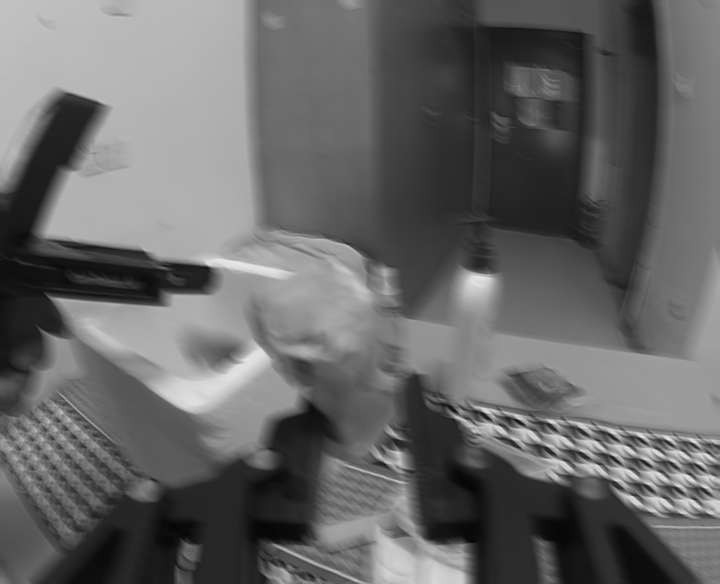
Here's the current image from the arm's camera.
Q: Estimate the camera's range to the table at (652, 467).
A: Around 0.275 m.
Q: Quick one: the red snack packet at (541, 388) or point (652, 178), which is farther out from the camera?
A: The more distant is point (652, 178).
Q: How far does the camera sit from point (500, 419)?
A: It's roughly 0.377 m from the lens.
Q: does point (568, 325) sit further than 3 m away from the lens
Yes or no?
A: no
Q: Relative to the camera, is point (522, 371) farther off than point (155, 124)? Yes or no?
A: no
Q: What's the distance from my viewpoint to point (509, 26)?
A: About 2.868 m.
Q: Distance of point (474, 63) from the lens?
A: 2.853 m.
